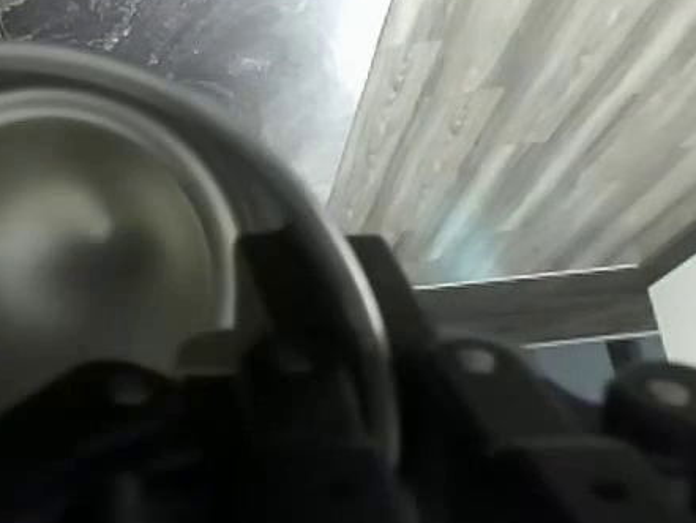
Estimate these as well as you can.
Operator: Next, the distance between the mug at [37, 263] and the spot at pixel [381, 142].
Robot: About 3.60 meters, straight-line.
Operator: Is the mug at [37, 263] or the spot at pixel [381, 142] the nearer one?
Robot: The mug at [37, 263], I think.
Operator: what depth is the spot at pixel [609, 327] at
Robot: Looks like 5.94 meters.
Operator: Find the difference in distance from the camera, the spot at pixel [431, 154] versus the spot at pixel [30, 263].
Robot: Looks like 3.75 meters.
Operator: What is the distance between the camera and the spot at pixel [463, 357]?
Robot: About 0.13 meters from the camera.
